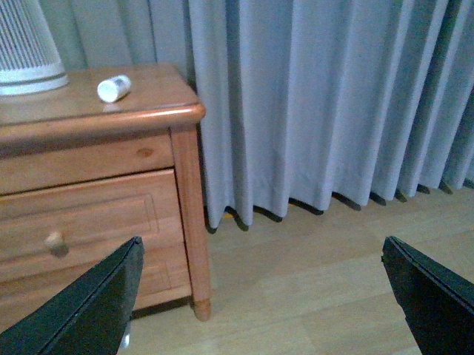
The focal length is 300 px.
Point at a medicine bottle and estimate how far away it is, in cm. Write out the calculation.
Pixel: (115, 88)
Edge pixels: (109, 79), (119, 98)
Apparent size = sqrt((119 - 109)^2 + (98 - 79)^2) = 21 px
True size: about 3.0 cm
Distance = focal length * true size / apparent size = 300 * 3.0 / 21 = 42.9 cm
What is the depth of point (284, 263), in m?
0.837
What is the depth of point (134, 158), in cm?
42.8
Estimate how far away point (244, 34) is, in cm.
67.3
